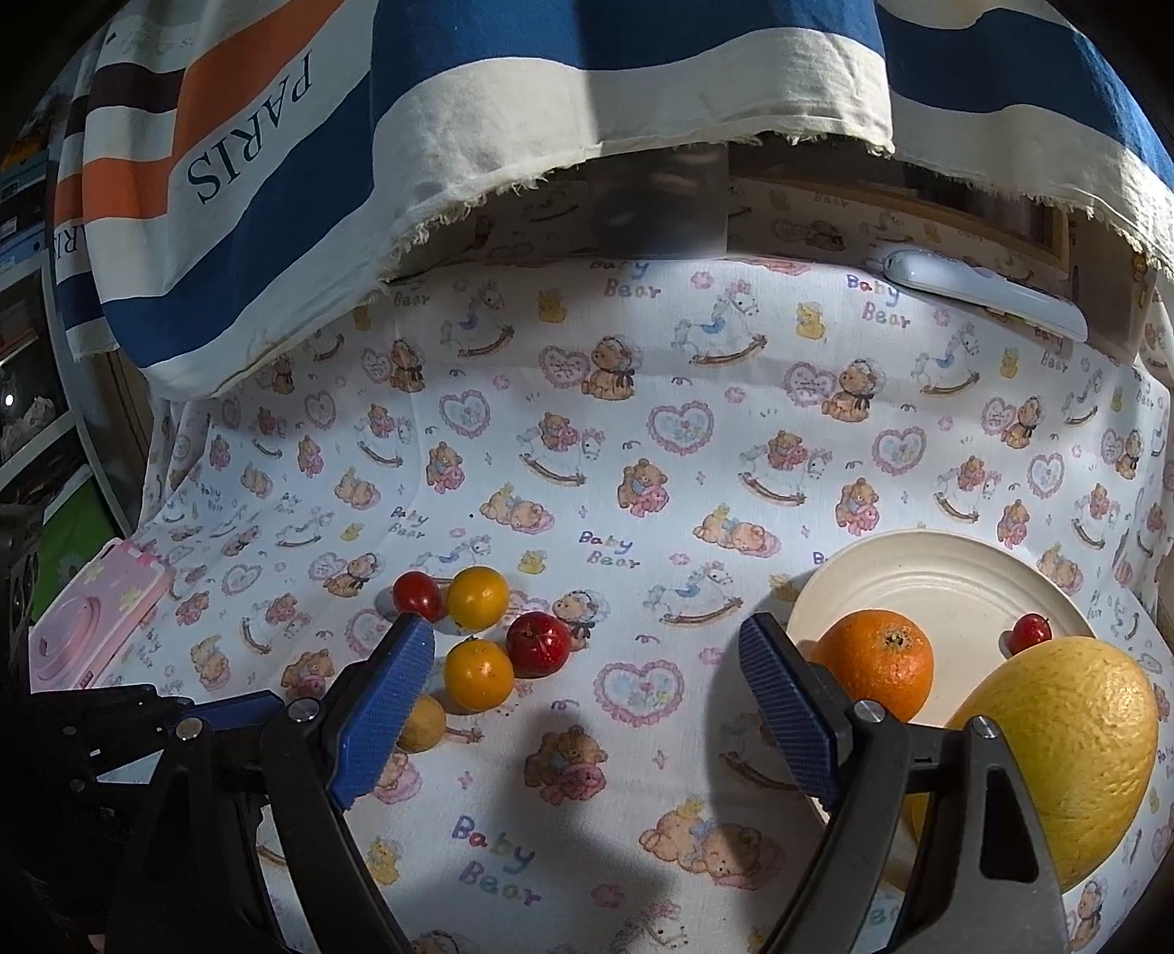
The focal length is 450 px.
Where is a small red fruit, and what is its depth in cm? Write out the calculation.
Location: (540, 637)
Edge pixels: (506, 644), (570, 644)
Size in pixels = 570 - 506 = 64 px
Physical size ≈ 2.6 cm
Depth = focal length · physical size / size in pixels = 450 · 2.6 / 64 = 18.3 cm
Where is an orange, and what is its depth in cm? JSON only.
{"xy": [878, 654], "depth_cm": 12.1}
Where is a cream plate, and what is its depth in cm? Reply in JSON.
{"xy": [960, 588], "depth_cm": 17.5}
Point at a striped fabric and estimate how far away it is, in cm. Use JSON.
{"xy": [348, 150], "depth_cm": 13.9}
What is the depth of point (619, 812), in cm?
12.6
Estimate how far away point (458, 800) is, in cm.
13.1
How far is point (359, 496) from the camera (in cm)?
30.1
